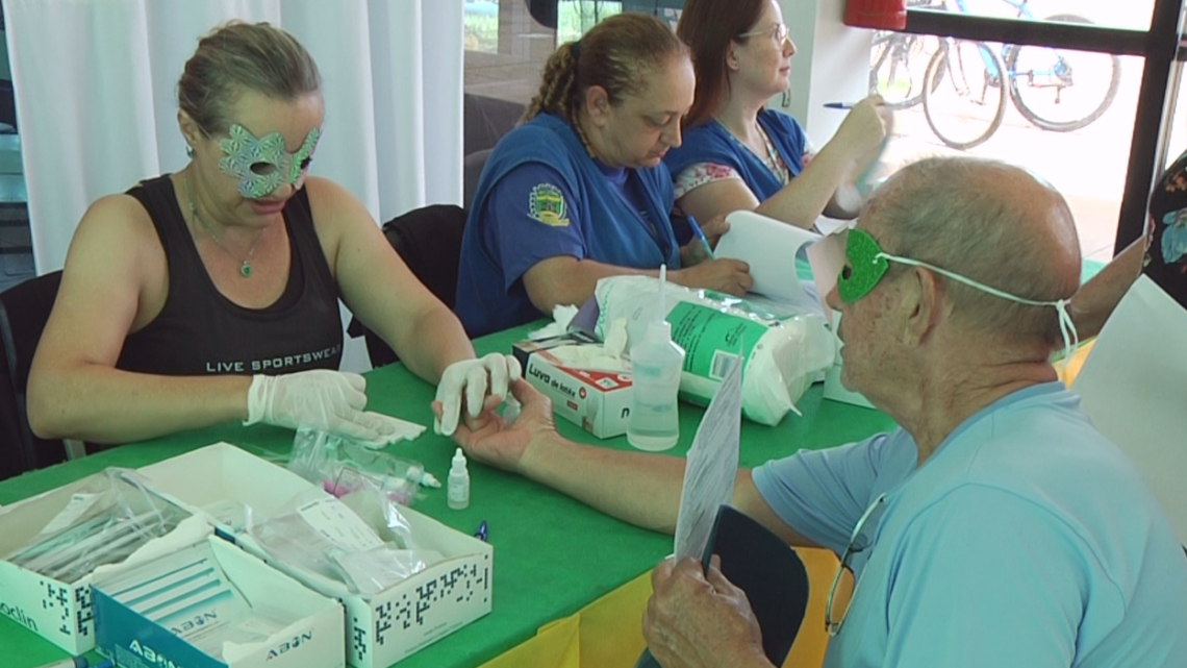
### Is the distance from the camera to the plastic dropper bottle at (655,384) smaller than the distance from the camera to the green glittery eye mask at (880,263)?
No

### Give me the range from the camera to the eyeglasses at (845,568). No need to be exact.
The camera is 1.6 meters from the eyeglasses at (845,568).

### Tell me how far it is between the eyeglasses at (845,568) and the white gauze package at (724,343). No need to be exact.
Close to 0.3 meters.

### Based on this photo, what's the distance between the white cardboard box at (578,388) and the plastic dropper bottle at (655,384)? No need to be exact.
They're about 0.1 meters apart.

